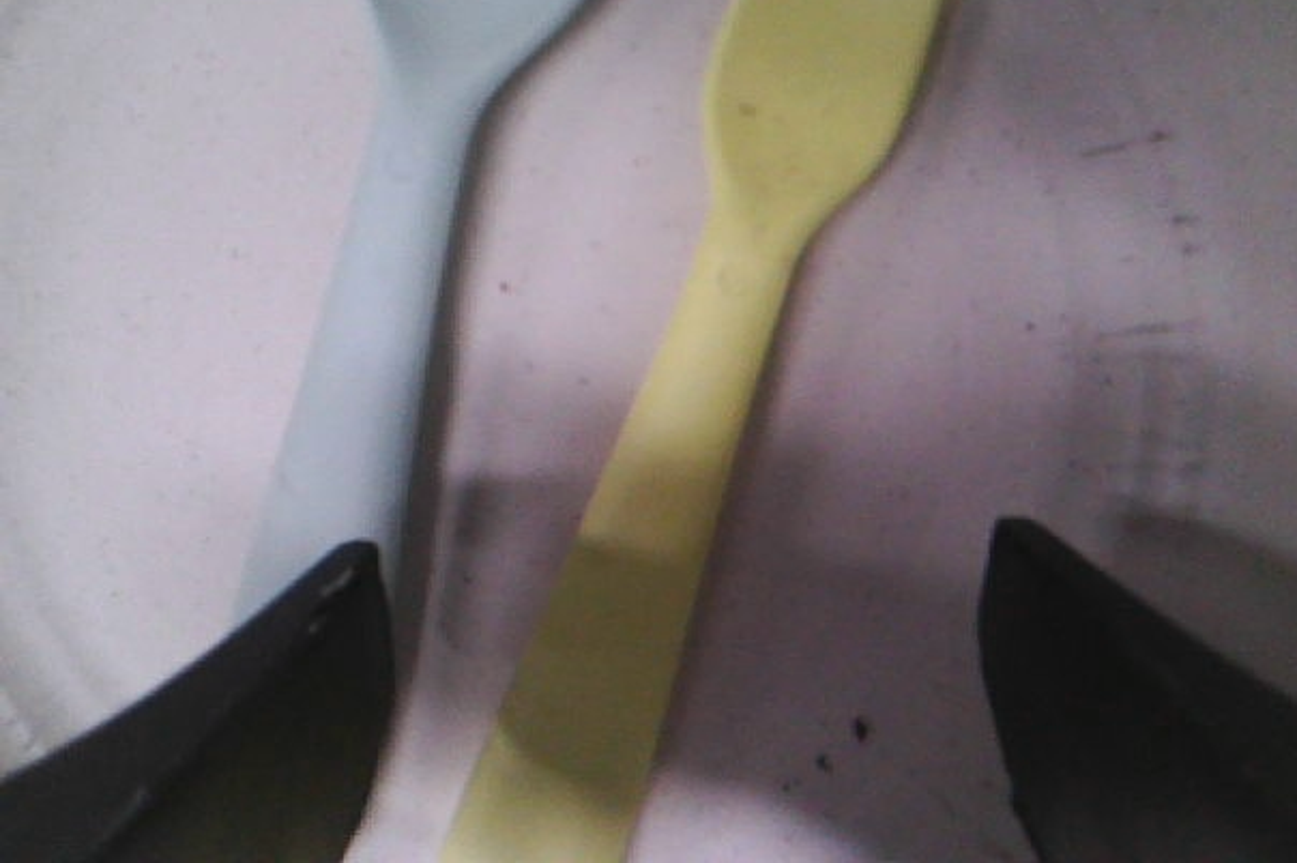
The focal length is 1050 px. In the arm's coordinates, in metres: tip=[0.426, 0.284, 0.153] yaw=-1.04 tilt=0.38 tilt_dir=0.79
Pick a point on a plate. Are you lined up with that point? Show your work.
Plate: pixel (1085, 316)
Going straight down, the gripper lands at: (724, 565)
Offset right in the image ≈ 0.047 m
Offset up in the image ≈ 0.031 m
Image right, in the arm's axes = (cos(yaw), sin(yaw)) = (cos(-1.04), sin(-1.04)) = (0.506, -0.862)
Image up, in the arm's axes = (-sin(yaw), cos(yaw)) = (0.862, 0.506)
Move = offset right · image right + offset up · image up = 0.047 · (0.506, -0.862) + 0.031 · (0.862, 0.506) = (0.051, -0.025) m
Goal = tip + move = (0.426, 0.284) + (0.051, -0.025) = (0.477, 0.259) m
Length of the move = √(0.051² + (-0.025)²) = 0.057 m
Lined up (within 0.02 m)? 0.057 ≥ 0.02, so no
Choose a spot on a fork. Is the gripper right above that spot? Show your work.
Fork: pixel (823, 41)
Going straight down, the gripper lands at: (724, 565)
Offset right in the image ≈ 0.015 m
Offset up in the image ≈ 0.067 m
Image right, in the arm's axes = (cos(yaw), sin(yaw)) = (cos(-1.04), sin(-1.04)) = (0.506, -0.862)
Image up, in the arm's axes = (-sin(yaw), cos(yaw)) = (0.862, 0.506)
Move = offset right · image right + offset up · image up = 0.015 · (0.506, -0.862) + 0.067 · (0.862, 0.506) = (0.065, 0.021) m
Goal = tip + move = (0.426, 0.284) + (0.065, 0.021) = (0.491, 0.305) m
Length of the move = √(0.065² + 0.021²) = 0.068 m
Lined up (within 0.02 m)? 0.068 ≥ 0.02, so no
